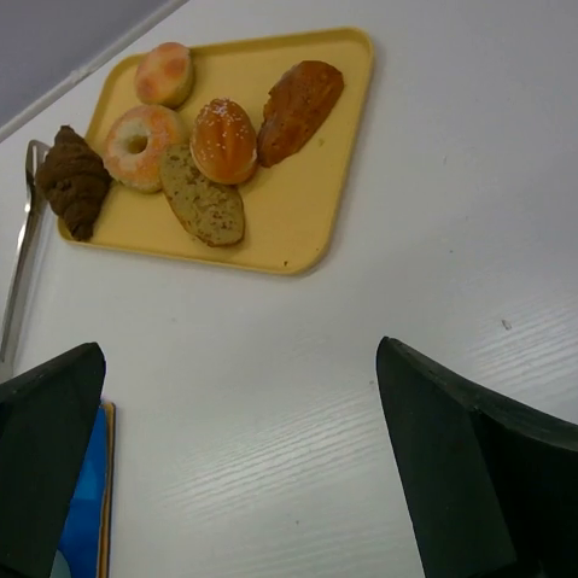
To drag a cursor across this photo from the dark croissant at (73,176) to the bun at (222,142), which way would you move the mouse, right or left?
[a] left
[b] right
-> b
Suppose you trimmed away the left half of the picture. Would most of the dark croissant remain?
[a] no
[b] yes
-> a
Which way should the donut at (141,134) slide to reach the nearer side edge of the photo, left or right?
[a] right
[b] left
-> b
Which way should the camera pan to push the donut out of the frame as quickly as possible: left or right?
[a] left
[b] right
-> b
